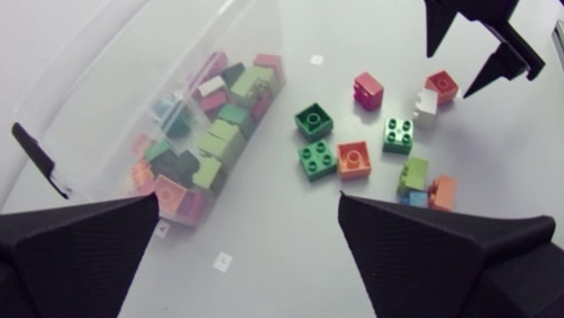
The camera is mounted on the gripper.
pixel (168, 140) vs pixel (492, 119) farther: Pixel (492, 119).
larger camera distance pixel (251, 229) or pixel (402, 61): Pixel (402, 61).
estimated depth of the loose bricks at (353, 159): 29.6cm.
closer to camera (pixel (302, 7) vs the container at (93, 71)): The container at (93, 71).
